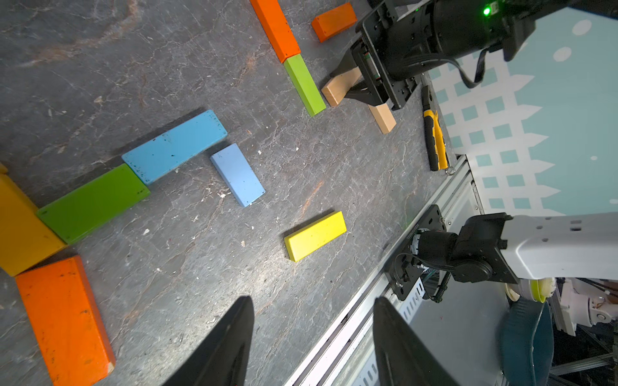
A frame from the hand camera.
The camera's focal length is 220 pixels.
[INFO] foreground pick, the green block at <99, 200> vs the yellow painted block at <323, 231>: the green block
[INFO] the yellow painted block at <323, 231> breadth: 1.2 inches
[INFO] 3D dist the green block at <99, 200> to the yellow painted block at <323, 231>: 8.6 inches
